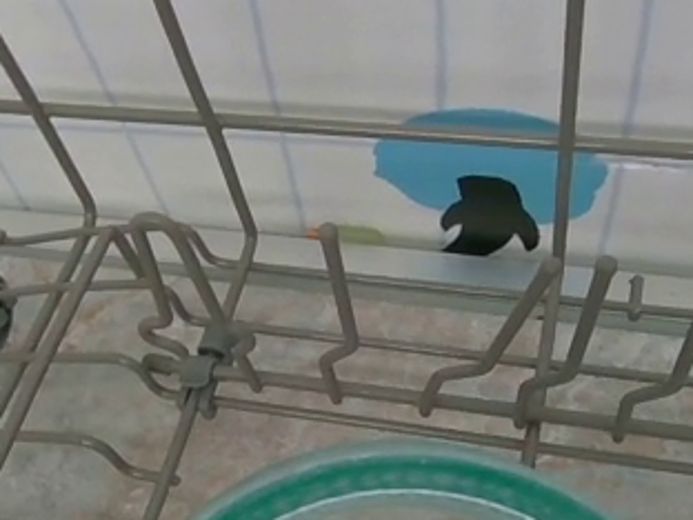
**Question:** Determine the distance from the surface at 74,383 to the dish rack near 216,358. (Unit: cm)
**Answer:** roughly 7.7 cm

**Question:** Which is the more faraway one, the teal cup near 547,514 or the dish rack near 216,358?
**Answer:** the dish rack

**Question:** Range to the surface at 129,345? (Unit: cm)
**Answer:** I'd say 35.1 cm.

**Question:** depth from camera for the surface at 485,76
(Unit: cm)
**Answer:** Close to 31.0 cm.

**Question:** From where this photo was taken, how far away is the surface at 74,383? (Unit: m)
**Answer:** Around 0.343 m.

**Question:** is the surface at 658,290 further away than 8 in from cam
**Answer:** Yes

